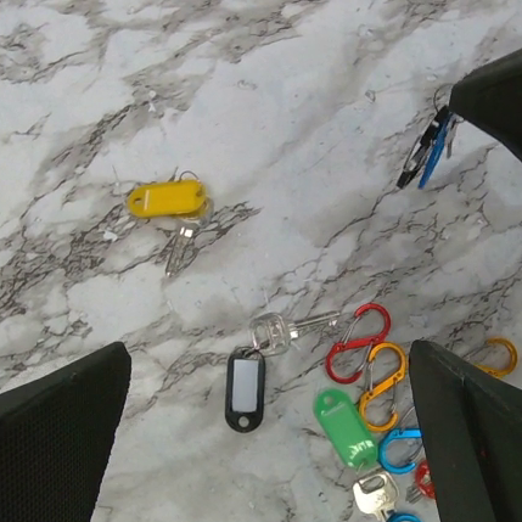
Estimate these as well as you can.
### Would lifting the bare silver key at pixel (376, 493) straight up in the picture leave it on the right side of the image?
Yes.

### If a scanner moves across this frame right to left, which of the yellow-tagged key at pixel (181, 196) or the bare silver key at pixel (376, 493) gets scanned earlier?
The bare silver key.

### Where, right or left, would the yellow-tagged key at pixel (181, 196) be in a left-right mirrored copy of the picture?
Right.

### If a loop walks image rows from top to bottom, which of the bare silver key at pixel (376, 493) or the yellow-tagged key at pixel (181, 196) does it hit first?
The yellow-tagged key.

